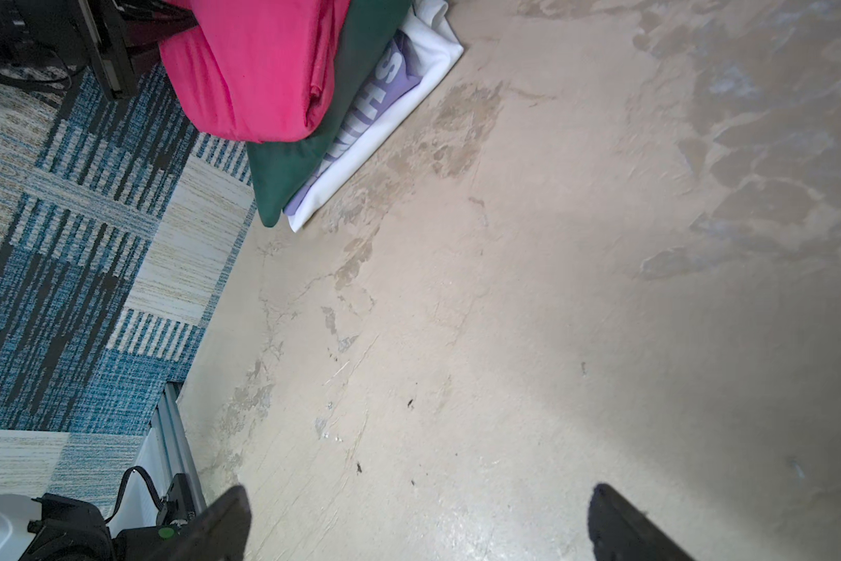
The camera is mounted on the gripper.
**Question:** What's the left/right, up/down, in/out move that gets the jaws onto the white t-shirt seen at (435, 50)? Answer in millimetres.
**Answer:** Right: 20mm, up: 141mm, forward: 323mm.

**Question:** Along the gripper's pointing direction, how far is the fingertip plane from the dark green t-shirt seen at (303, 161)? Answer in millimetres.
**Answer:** Around 320mm.

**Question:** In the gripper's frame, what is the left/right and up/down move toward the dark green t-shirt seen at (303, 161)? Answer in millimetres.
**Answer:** Left: 113mm, up: 52mm.

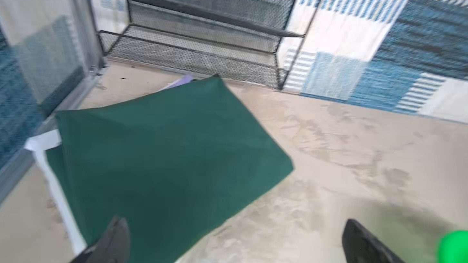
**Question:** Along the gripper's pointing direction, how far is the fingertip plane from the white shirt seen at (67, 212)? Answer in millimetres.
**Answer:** Around 106mm.

